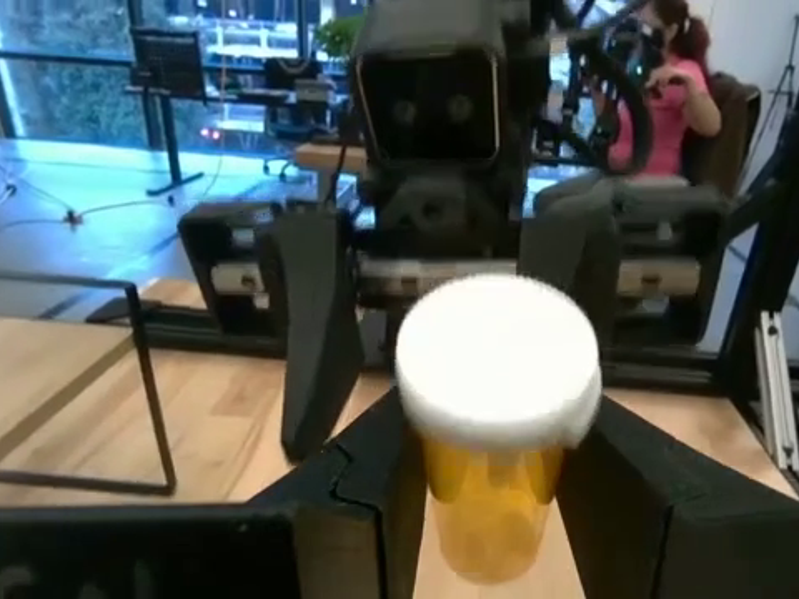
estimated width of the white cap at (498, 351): 24 millimetres
